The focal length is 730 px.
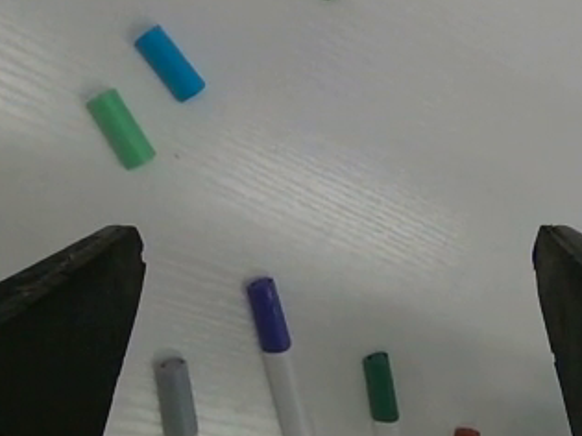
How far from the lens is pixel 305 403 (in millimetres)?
327

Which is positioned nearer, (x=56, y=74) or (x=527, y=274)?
(x=56, y=74)

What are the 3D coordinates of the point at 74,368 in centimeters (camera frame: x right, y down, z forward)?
(-3.5, 2.4, 12.3)

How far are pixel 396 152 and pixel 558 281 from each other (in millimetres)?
204

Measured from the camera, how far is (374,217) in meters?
0.330

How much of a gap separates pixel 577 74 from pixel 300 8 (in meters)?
0.163

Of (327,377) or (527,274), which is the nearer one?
(327,377)

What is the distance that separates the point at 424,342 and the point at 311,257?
7.5 centimetres

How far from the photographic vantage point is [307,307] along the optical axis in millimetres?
323

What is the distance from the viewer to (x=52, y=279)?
0.116 m

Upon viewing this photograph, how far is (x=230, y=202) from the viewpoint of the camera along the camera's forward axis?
30.5 cm

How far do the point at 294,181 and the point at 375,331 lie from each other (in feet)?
0.265

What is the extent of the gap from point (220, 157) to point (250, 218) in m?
0.029

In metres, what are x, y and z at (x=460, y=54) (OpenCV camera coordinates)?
(0.083, -0.079, 0.340)

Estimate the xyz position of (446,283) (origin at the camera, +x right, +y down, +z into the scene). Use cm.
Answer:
(7.6, 3.2, 35.0)

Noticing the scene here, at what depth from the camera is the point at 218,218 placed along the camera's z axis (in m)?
0.303

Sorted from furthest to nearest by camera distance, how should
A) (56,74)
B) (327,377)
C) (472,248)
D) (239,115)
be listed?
(472,248) → (327,377) → (239,115) → (56,74)

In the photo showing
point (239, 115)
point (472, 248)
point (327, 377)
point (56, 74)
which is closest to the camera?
point (56, 74)

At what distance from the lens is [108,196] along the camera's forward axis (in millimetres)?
286

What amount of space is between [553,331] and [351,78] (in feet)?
0.663

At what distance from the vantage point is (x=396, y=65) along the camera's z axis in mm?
328

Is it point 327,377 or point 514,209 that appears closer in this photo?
point 327,377

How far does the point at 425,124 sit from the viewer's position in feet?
1.103
